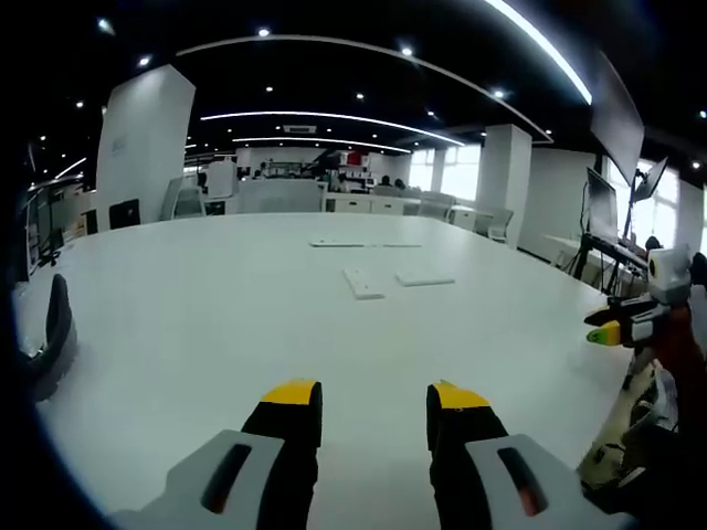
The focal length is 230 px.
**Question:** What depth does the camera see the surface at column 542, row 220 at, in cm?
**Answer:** 376.6 cm.

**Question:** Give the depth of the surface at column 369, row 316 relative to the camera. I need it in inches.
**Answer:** 10.9 in.

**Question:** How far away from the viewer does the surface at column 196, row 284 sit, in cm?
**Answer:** 29.3 cm.

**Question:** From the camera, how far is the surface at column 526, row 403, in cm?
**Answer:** 14.8 cm.

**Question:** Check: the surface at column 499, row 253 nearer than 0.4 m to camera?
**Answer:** Nope.

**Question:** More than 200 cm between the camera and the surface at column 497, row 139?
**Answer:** Yep.

